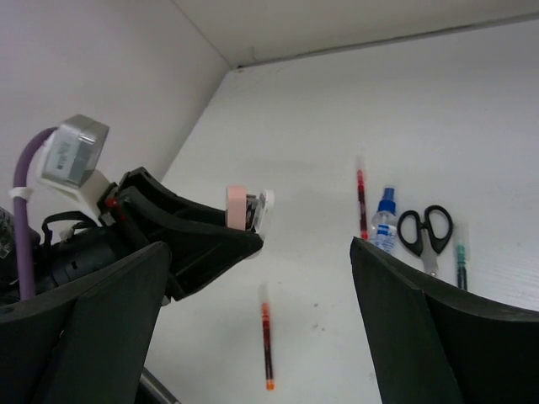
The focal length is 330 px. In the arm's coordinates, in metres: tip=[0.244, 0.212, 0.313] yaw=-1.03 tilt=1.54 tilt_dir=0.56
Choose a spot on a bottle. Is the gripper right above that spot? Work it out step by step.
Bottle: pixel (384, 220)
Where the gripper would land: (417, 367)
Offset right in the picture: about 0.010 m, after correcting for the viewing angle (in raw pixels, the point is left of the landing spot)
Offset up in the picture: about 0.163 m
Picture right, in the arm's axes = (cos(yaw), sin(yaw)) = (cos(-1.03), sin(-1.03)) = (0.515, -0.857)
Picture up, in the arm's axes = (-sin(yaw), cos(yaw)) = (0.857, 0.515)
Move = offset right * picture right + offset up * picture up = 0.010 * (0.515, -0.857) + 0.163 * (0.857, 0.515) = (0.145, 0.075) m
Goal = tip + move = (0.244, 0.212) + (0.145, 0.075) = (0.389, 0.287) m
Distance to move = sqrt(0.145^2 + 0.075^2) = 0.163 m
Lined up (within 0.02 m)? 0.163 >= 0.02, so no
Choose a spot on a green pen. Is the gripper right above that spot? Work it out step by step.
Green pen: pixel (461, 241)
Where the gripper would land: (417, 367)
Offset right in the picture: about 0.083 m
Offset up in the picture: about 0.122 m
Picture right, in the arm's axes = (cos(yaw), sin(yaw)) = (cos(-1.03), sin(-1.03)) = (0.515, -0.857)
Picture up, in the arm's axes = (-sin(yaw), cos(yaw)) = (0.857, 0.515)
Move = offset right * picture right + offset up * picture up = 0.083 * (0.515, -0.857) + 0.122 * (0.857, 0.515) = (0.147, -0.008) m
Goal = tip + move = (0.244, 0.212) + (0.147, -0.008) = (0.391, 0.204) m
Distance to move = sqrt(0.147^2 + (-0.008)^2) = 0.147 m
Lined up (within 0.02 m)? 0.147 >= 0.02, so no
